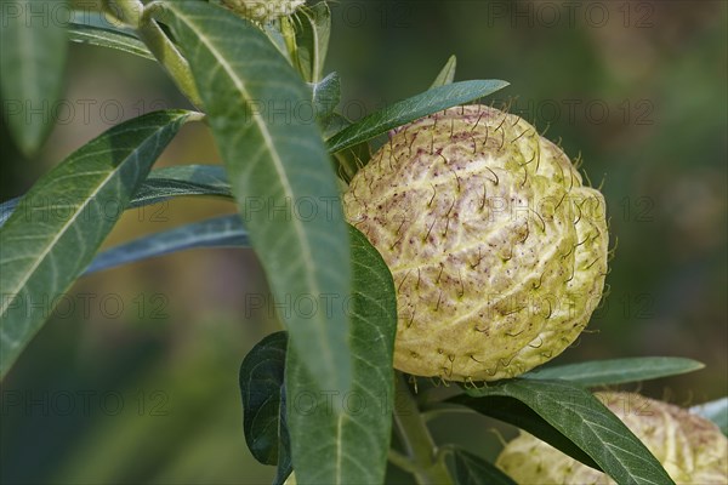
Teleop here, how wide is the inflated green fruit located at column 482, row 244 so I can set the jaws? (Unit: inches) 2.4 inches
